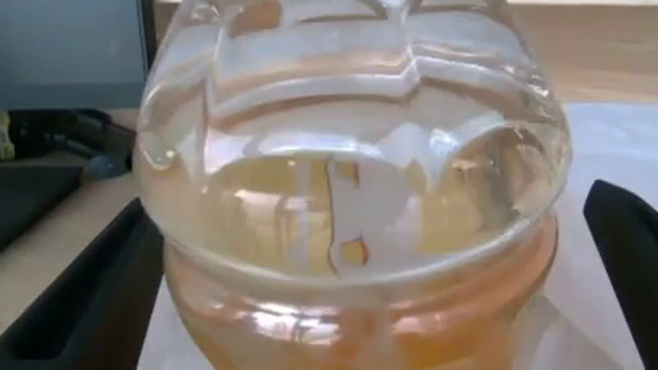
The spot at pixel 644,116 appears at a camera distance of 14.9 cm.
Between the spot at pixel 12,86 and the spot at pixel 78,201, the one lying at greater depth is the spot at pixel 78,201.
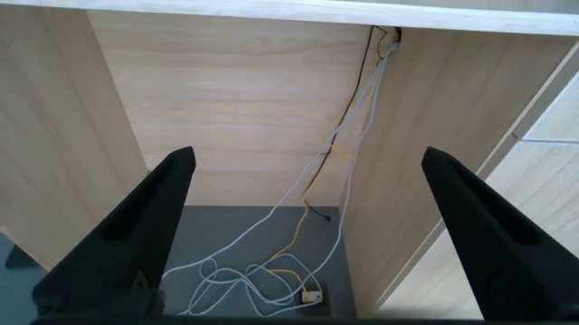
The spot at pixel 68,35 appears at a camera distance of 64.8 cm.
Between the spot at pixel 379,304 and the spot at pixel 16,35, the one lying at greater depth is the spot at pixel 379,304.
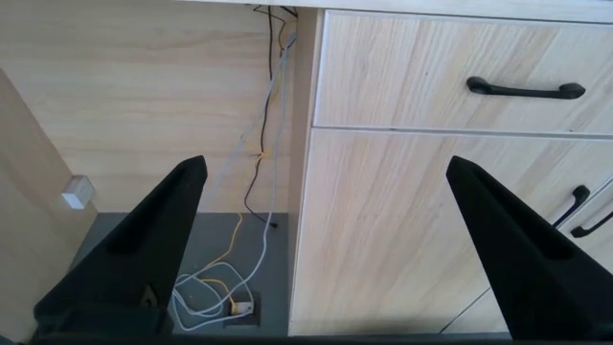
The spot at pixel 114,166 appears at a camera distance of 105.8 cm.
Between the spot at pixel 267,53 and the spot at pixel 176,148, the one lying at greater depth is the spot at pixel 176,148.
